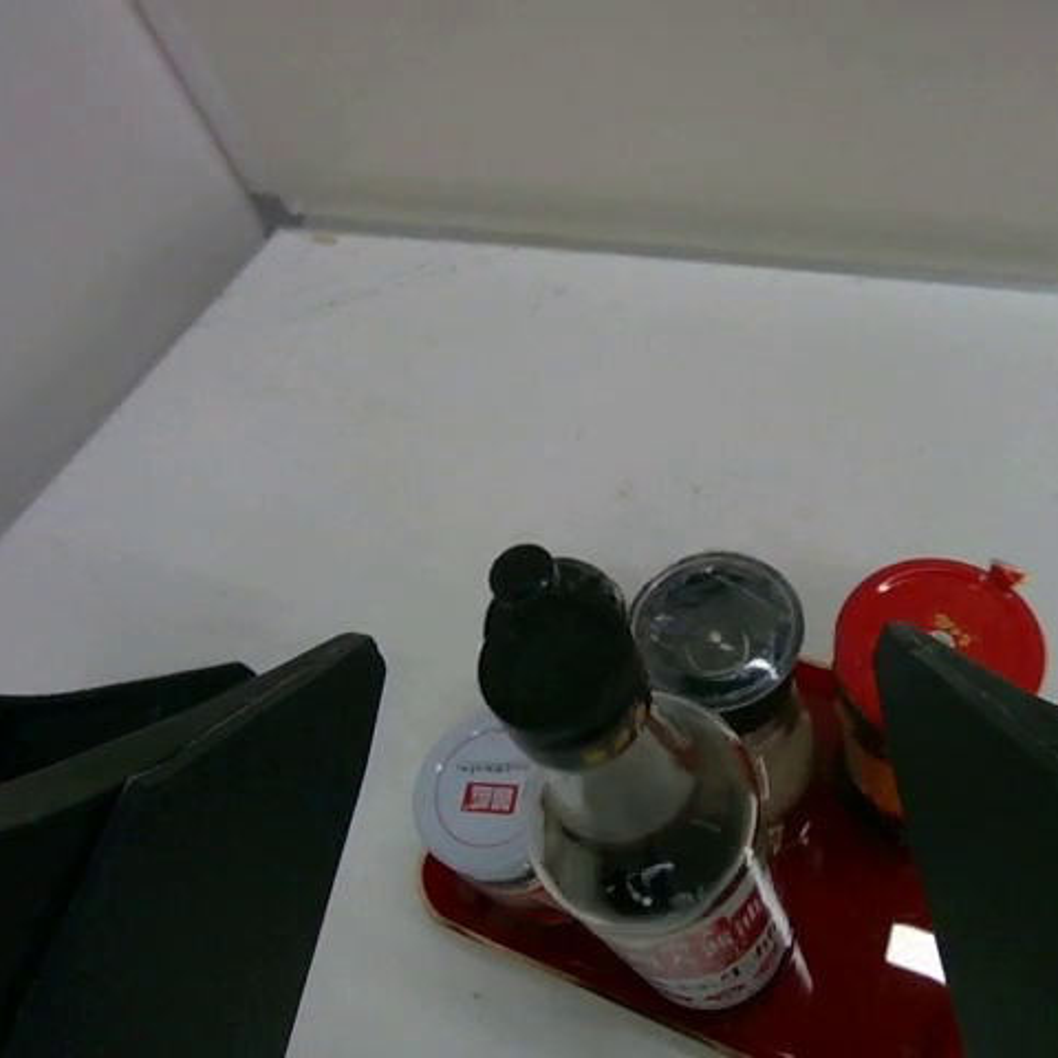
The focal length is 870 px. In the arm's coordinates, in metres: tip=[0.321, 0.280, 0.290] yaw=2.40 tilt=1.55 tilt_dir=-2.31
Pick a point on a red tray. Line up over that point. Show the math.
Red tray: pixel (838, 1001)
Going straight down, the gripper lands at: (714, 852)
Error right in the image ≈ 0.025 m
Error up in the image ≈ -0.008 m
Image right, in the arm's axes = (cos(yaw), sin(yaw)) = (cos(2.40), sin(2.40)) = (-0.737, 0.675)
Image up, in the arm's axes = (-sin(yaw), cos(yaw)) = (-0.675, -0.737)
Move = error right * image right + error up * image up = 0.025 * (-0.737, 0.675) + (-0.008) * (-0.675, -0.737) = (-0.013, 0.023) m
New position = tip + move = (0.321, 0.280) + (-0.013, 0.023) = (0.308, 0.303) m
Length of the move = sqrt((-0.013)^2 + 0.023^2) = 0.026 m
Lined up before moving (within 0.02 m)? 0.026 >= 0.02, so no
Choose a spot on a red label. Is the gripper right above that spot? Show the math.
Red label: pixel (486, 799)
Going straight down, the gripper lands at: (714, 852)
Error right in the image ≈ -0.091 m
Error up in the image ≈ 0.046 m
Image right, in the arm's axes = (cos(yaw), sin(yaw)) = (cos(2.40), sin(2.40)) = (-0.737, 0.675)
Image up, in the arm's axes = (-sin(yaw), cos(yaw)) = (-0.675, -0.737)
Move = error right * image right + error up * image up = -0.091 * (-0.737, 0.675) + 0.046 * (-0.675, -0.737) = (0.036, -0.095) m
New position = tip + move = (0.321, 0.280) + (0.036, -0.095) = (0.357, 0.185) m
Length of the move = sqrt(0.036^2 + (-0.095)^2) = 0.102 m
Lined up (within 0.02 m)? 0.102 >= 0.02, so no
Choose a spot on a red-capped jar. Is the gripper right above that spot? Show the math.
Red-capped jar: pixel (966, 605)
Going straight down, the gripper lands at: (714, 852)
Error right in the image ≈ 0.083 m
Error up in the image ≈ 0.079 m
Image right, in the arm's axes = (cos(yaw), sin(yaw)) = (cos(2.40), sin(2.40)) = (-0.737, 0.675)
Image up, in the arm's axes = (-sin(yaw), cos(yaw)) = (-0.675, -0.737)
Move = error right * image right + error up * image up = 0.083 * (-0.737, 0.675) + 0.079 * (-0.675, -0.737) = (-0.114, -0.002) m
New position = tip + move = (0.321, 0.280) + (-0.114, -0.002) = (0.207, 0.278) m
Length of the move = sqrt((-0.114)^2 + (-0.002)^2) = 0.114 m
Lined up (within 0.02 m)? 0.114 >= 0.02, so no
